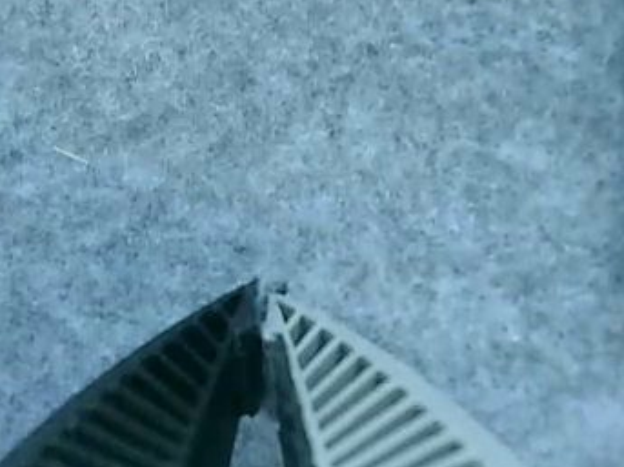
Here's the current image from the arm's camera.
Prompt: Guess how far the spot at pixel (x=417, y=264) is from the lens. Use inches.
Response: Around 5.1 inches.

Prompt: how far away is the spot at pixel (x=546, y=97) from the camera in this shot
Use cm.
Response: I'd say 12.9 centimetres.

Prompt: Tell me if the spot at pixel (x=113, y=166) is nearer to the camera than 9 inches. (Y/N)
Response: Y

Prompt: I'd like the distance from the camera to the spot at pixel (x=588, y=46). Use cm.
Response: It's 12.8 centimetres away.

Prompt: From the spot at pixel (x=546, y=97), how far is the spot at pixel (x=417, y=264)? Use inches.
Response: approx 1.3 inches

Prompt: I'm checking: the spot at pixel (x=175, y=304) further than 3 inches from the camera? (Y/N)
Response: Y

